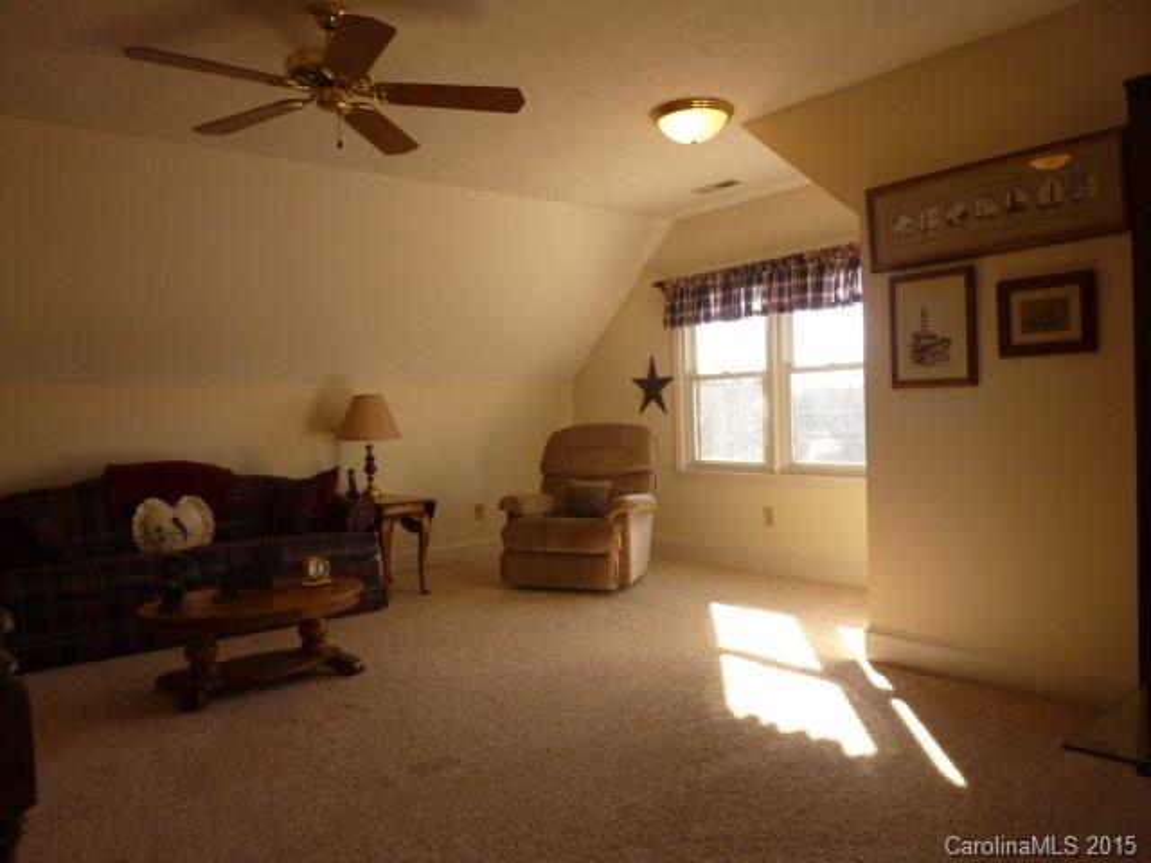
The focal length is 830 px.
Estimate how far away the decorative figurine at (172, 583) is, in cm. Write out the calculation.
Edges: (169, 555), (174, 612)
True span ≈ 23.5 cm
Apparent span = √((174 - 169)² + (612 - 555)²) = 57 px
Depth = focal length · true span / apparent span = 830 · 23.5 / 57 = 342.2 cm
